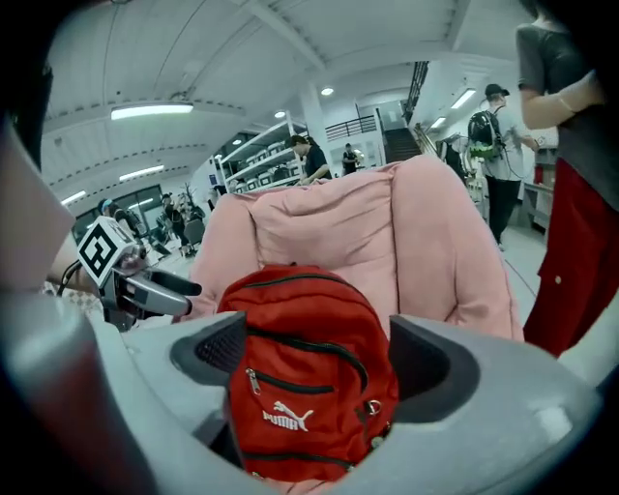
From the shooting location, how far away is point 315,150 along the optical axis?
1.454 m

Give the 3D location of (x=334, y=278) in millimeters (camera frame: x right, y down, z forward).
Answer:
(33, 56, 221)

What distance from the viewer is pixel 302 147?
1.475 meters

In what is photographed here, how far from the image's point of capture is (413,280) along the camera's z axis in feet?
0.756

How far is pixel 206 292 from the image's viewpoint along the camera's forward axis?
295mm

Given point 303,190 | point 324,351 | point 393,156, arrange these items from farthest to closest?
point 393,156 → point 303,190 → point 324,351

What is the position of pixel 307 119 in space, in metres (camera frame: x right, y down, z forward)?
(-0.091, -2.046, 2.024)

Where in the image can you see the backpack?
(304,387)

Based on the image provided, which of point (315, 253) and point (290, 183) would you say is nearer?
point (315, 253)

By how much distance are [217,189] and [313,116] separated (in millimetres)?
5154

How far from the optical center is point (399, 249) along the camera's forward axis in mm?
272

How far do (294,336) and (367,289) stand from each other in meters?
0.182

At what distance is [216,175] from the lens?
522.6 cm

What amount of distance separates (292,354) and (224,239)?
1.049ft

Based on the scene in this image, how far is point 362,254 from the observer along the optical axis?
31.2 centimetres

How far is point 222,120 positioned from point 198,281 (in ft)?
12.704

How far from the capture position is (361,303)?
0.181 m

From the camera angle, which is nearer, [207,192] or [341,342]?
[341,342]
